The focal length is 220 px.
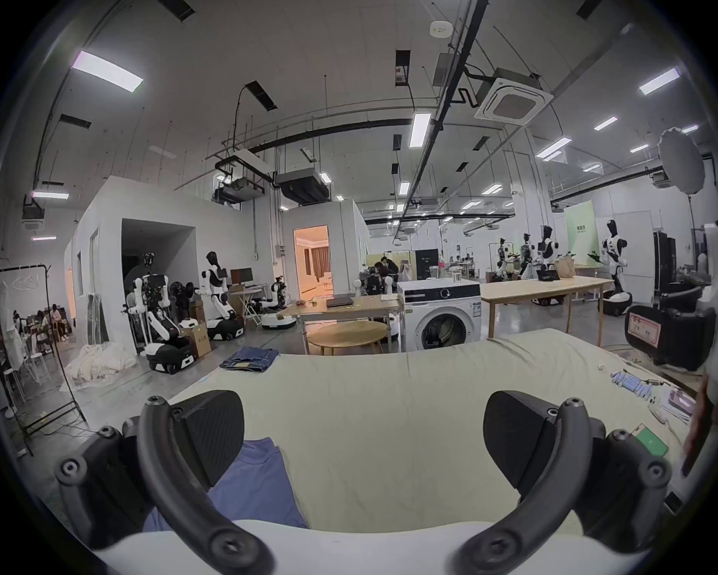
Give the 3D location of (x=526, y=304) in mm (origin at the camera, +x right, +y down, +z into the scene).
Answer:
(3524, 355, 3662)

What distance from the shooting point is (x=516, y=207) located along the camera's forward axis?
5.375 meters

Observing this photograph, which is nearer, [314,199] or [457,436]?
[457,436]

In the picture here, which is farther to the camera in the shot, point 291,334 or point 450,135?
point 450,135

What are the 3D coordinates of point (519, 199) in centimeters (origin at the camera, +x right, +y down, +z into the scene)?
(502.2, -273.9, 516.5)

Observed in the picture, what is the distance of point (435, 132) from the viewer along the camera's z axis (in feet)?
11.321

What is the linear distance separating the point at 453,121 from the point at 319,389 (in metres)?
7.432

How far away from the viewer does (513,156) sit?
15.845 ft

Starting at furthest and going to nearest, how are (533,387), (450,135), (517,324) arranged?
(450,135)
(517,324)
(533,387)

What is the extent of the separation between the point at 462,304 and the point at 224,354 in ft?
9.930

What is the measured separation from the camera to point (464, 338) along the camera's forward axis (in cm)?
149.6

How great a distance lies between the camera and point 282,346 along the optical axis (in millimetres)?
2921

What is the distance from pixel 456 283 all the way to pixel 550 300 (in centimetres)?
342.8

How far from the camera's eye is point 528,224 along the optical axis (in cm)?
495.1

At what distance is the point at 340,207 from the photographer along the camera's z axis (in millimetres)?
6349

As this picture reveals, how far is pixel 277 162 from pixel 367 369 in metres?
6.556

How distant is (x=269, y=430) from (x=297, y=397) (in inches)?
7.97

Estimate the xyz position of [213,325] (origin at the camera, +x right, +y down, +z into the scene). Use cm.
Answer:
(-247.0, 65.2, 310.6)

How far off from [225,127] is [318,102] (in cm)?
260.6

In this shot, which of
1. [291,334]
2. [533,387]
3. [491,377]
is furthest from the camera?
[291,334]

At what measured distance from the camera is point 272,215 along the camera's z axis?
5.906 metres

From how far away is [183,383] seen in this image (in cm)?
169.0

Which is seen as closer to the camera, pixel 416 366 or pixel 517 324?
pixel 416 366
